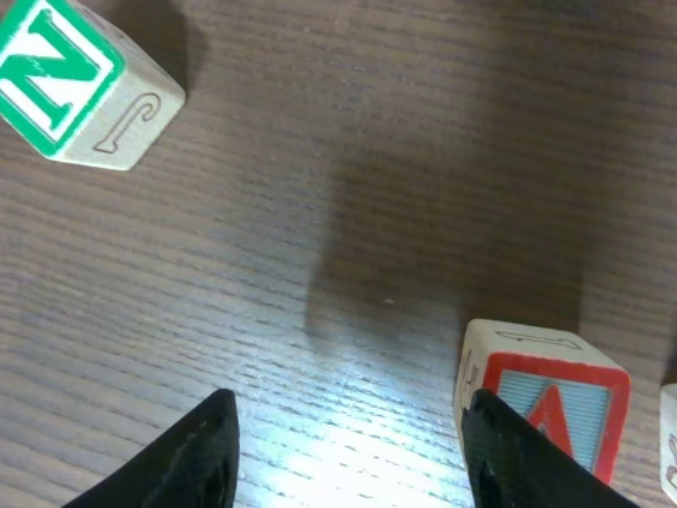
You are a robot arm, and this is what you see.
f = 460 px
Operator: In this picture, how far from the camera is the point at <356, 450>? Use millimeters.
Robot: About 132 mm.
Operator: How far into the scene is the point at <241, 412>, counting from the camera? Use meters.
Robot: Somewhere near 0.136 m.
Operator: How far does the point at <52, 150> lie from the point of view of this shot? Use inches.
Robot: I'd estimate 4.1 in.
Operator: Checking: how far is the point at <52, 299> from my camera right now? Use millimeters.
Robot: Approximately 140 mm.
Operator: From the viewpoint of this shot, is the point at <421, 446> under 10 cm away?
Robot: No.
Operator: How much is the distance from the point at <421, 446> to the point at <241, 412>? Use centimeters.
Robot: Around 5.3 cm, point to point.
